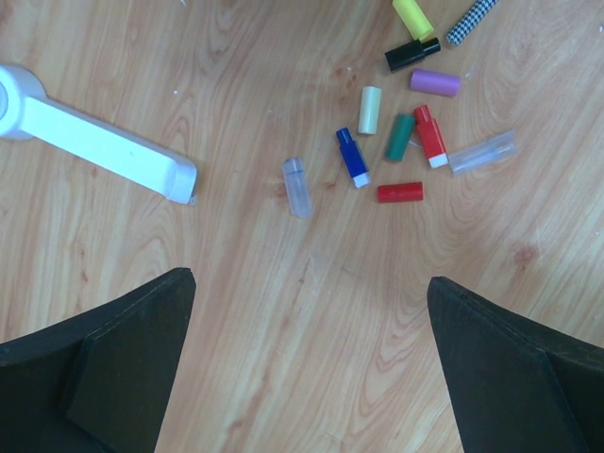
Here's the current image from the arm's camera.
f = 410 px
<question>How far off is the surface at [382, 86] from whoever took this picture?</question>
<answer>about 10.8 inches</answer>
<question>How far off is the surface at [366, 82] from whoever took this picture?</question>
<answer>about 10.9 inches</answer>
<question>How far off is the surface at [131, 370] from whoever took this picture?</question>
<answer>about 4.0 inches</answer>
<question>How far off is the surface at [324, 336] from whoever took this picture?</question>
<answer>about 12.5 inches</answer>
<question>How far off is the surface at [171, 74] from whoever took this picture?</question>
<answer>about 12.3 inches</answer>
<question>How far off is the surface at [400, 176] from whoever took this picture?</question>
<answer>about 11.1 inches</answer>
